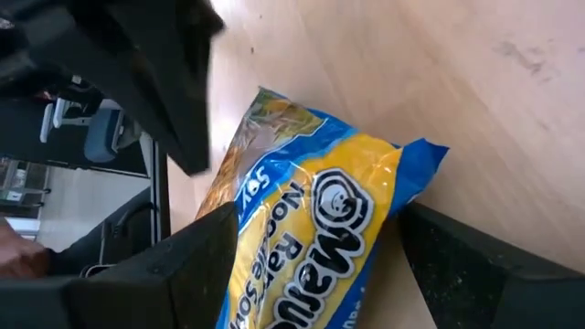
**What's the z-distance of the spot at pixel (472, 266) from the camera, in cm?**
7.0 centimetres

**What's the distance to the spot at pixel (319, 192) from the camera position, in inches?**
3.8 inches

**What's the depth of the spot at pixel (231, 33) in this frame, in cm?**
23.6 centimetres

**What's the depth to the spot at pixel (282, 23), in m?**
0.189 metres

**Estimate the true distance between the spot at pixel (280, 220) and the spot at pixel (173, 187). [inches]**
7.5 inches

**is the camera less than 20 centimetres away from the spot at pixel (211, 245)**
Yes

